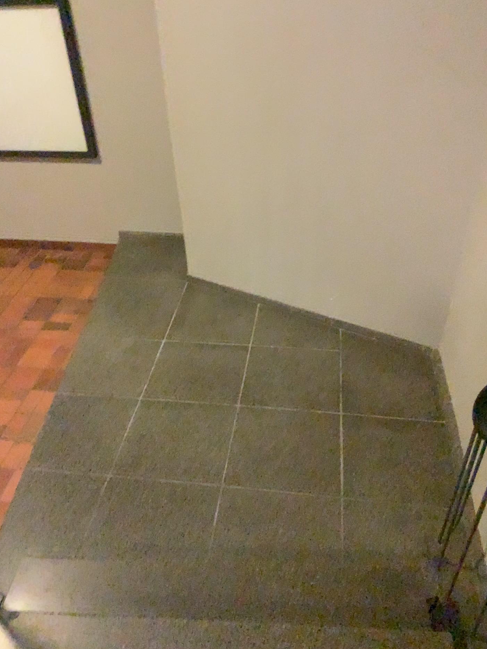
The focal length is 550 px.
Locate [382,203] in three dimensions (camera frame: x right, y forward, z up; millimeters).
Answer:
(769, 3061, 670)

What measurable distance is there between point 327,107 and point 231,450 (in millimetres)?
1881

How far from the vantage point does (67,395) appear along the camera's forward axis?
3.26 meters

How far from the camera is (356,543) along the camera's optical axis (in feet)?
7.91

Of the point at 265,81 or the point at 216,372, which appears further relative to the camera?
the point at 216,372

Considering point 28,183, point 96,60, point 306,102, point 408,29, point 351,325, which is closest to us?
point 408,29

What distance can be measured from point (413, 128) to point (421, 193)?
1.12 feet

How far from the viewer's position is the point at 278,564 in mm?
2275

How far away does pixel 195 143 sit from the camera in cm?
350

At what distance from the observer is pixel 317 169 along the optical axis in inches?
124

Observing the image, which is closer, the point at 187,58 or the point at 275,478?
the point at 275,478

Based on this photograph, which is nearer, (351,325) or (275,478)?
(275,478)

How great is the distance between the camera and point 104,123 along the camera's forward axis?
13.9 ft

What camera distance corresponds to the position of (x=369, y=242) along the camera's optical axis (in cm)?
324

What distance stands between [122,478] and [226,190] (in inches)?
74.4

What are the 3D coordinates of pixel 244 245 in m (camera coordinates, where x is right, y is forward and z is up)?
(0.01, 3.75, 0.54)

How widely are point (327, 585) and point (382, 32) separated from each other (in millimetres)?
2448

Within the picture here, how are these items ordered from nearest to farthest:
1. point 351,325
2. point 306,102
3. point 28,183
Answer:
1. point 306,102
2. point 351,325
3. point 28,183

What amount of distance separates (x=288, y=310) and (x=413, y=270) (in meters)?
0.94

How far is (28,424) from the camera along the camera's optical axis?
3.28 m

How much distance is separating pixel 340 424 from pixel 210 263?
159cm

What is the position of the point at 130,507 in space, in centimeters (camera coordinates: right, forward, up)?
(-54, 265, -87)

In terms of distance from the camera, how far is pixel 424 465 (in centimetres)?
277
